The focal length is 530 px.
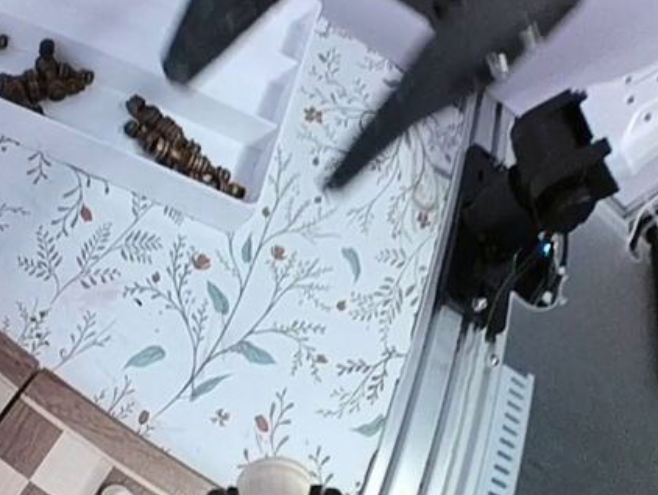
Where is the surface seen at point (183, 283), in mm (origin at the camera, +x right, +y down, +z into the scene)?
(-90, 22, 319)

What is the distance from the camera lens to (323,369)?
1.110 feet

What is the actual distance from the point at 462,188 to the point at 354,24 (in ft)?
0.801

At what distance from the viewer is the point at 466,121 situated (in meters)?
0.557

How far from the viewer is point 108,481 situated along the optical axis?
0.224m

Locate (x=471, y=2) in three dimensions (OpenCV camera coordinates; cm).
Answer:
(3.2, -5.3, 10.6)

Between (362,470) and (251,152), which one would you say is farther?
(251,152)

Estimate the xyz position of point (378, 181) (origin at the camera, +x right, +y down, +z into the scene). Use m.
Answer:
(0.041, -0.055, 0.443)

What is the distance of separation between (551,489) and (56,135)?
0.451 metres

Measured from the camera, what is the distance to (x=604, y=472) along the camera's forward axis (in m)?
0.420

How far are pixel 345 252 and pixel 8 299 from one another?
23.3 centimetres

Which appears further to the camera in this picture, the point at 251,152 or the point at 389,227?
the point at 389,227

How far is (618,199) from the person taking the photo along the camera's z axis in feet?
2.102

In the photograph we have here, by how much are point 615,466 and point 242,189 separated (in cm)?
42.1

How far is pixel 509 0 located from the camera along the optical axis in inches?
4.15

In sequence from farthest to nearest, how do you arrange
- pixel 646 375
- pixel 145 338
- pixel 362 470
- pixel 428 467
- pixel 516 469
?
pixel 646 375, pixel 516 469, pixel 428 467, pixel 362 470, pixel 145 338

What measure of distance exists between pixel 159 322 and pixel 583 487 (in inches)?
14.89

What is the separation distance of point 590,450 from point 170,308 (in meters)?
0.383

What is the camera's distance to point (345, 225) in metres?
0.403

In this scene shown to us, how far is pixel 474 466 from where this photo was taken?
0.357m

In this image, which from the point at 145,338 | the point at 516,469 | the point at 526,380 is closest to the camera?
the point at 145,338

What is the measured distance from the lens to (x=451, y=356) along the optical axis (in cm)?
39.3

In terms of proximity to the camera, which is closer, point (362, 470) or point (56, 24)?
point (362, 470)
